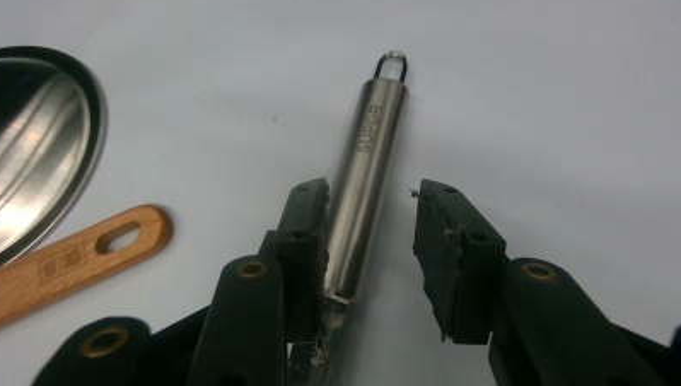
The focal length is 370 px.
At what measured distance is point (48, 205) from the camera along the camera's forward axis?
0.562 ft

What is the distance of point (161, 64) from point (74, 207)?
0.295 ft

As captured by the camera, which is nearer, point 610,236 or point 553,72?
point 610,236

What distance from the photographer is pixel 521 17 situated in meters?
0.198

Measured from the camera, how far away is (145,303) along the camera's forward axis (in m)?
0.153

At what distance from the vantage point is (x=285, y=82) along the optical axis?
0.635ft

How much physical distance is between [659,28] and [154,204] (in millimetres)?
262

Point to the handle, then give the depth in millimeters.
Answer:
(364, 178), 150 millimeters

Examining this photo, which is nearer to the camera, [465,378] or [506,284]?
[506,284]

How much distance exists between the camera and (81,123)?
0.189 m

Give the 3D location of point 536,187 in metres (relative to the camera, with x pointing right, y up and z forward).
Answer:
(0.084, 0.003, 0.160)

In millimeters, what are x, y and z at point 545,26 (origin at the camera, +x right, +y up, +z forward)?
(107, 87, 194)

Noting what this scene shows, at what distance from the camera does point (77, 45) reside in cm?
21.9

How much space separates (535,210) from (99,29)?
26.0cm

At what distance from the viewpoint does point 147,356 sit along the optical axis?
0.057 metres

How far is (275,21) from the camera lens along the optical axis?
0.212m

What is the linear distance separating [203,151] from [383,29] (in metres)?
0.115

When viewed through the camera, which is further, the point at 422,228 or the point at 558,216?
the point at 558,216
